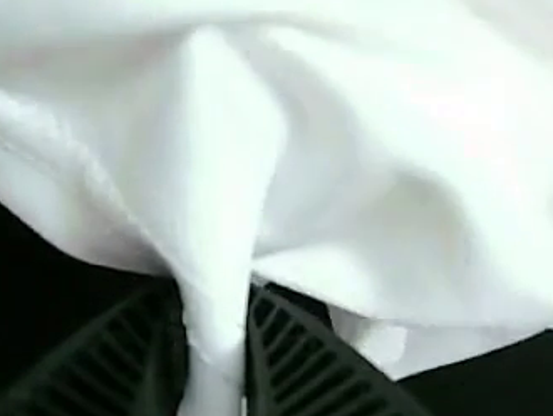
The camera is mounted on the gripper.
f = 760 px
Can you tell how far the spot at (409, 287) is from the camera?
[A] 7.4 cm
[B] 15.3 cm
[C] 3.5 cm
B
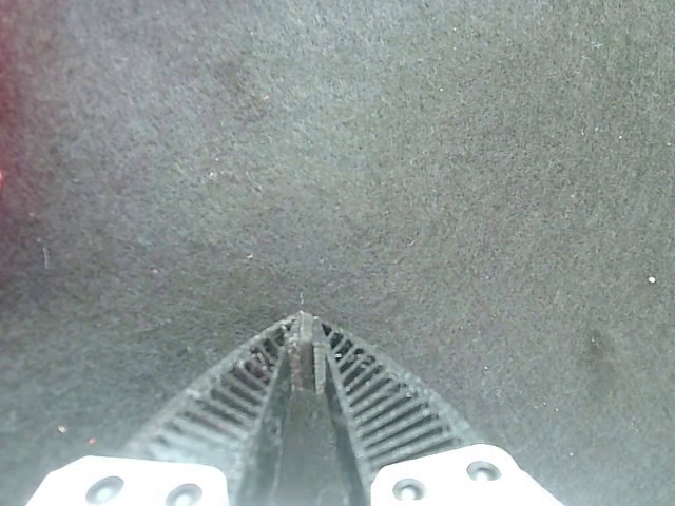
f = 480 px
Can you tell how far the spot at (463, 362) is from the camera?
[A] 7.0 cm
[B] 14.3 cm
B
